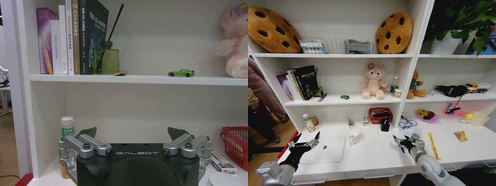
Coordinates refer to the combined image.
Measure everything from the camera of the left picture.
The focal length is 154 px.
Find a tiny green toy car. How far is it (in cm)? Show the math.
Pixel: (181, 72)
Endpoints: (168, 72), (194, 73)
Size in the image = √((194 − 168)² + (73 − 72)²) = 26 px
Real size ≈ 8.2 cm
Distance = focal length × real size / size in the image = 154 × 8.2 / 26 = 48.6 cm
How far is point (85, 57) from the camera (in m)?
0.49
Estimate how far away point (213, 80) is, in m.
0.43
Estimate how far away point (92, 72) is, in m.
0.54
